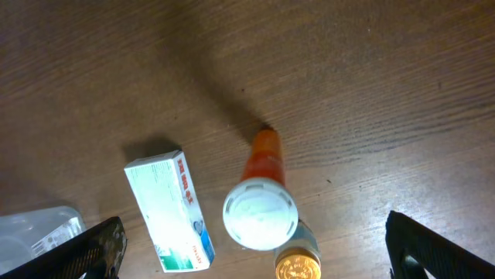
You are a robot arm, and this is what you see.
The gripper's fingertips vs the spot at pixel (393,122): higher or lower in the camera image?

Lower

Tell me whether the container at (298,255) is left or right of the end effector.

Right

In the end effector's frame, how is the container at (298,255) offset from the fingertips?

Right: 45 mm; down: 107 mm; forward: 81 mm

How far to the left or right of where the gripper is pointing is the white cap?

Right: 7 mm

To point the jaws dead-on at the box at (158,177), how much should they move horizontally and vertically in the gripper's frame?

Left: 81 mm; down: 58 mm

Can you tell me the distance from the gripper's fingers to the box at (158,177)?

160 mm

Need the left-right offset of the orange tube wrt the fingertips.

Right: 12 mm

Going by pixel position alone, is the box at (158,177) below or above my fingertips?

Above

